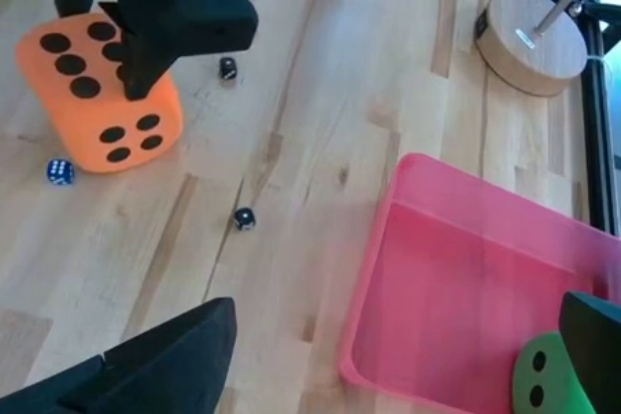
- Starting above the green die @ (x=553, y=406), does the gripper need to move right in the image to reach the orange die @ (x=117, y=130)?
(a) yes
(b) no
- (b) no
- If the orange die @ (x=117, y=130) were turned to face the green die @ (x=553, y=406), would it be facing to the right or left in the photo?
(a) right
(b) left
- (a) right
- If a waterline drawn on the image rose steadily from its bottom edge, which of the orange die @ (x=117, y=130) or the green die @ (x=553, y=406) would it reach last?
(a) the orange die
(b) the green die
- (a) the orange die
